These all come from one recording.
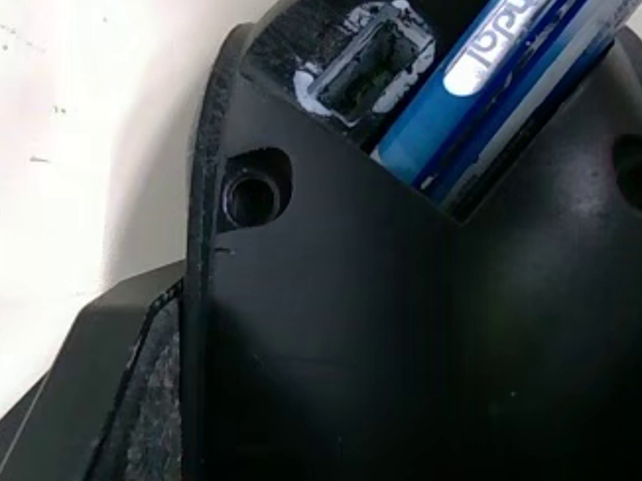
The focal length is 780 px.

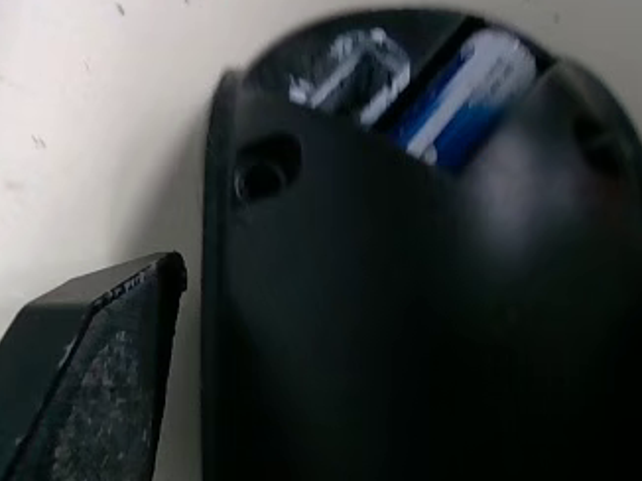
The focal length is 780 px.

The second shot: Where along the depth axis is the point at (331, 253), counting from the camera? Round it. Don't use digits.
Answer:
Nine centimetres
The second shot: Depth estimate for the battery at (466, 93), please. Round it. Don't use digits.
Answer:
Eleven centimetres
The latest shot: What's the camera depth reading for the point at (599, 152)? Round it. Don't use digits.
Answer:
Ten centimetres
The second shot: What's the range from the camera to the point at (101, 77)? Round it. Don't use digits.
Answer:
Twelve centimetres
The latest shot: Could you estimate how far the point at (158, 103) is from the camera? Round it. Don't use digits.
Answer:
Twelve centimetres
